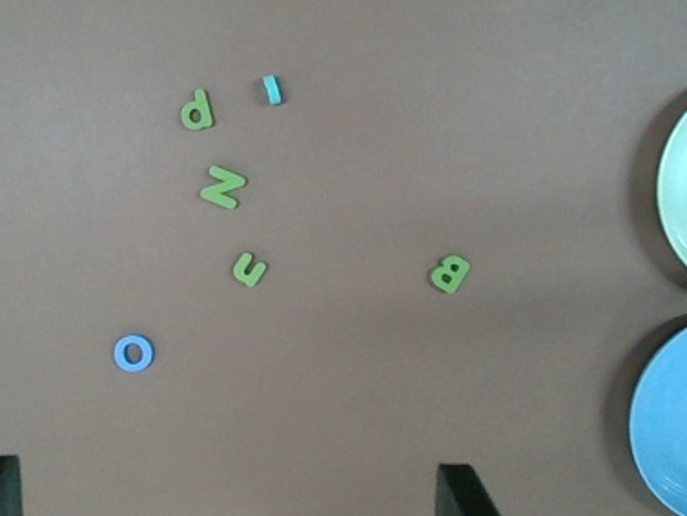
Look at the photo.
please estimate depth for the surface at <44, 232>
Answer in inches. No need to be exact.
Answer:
Close to 23 in.
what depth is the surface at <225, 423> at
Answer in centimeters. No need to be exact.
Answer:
About 63 cm from the camera.
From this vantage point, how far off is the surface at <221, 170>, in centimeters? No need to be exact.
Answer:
It's roughly 60 cm from the lens.
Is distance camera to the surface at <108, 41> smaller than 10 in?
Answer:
no
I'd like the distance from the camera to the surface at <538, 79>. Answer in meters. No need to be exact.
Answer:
It's 0.62 m away.
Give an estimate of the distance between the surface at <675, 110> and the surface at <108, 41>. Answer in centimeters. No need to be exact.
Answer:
About 50 cm.
